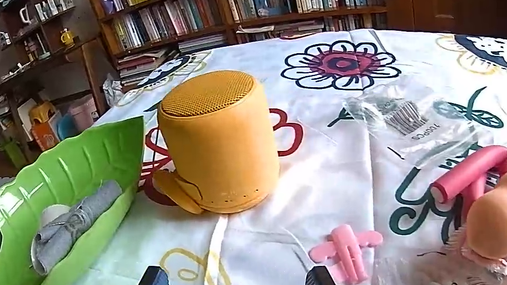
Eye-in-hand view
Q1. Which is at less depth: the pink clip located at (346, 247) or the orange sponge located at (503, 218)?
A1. orange sponge

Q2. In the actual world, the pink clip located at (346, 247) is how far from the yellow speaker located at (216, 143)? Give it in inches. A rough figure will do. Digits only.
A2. 4

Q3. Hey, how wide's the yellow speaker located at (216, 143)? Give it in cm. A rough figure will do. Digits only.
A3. 7

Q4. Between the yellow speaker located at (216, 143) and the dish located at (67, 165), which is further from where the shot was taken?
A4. dish

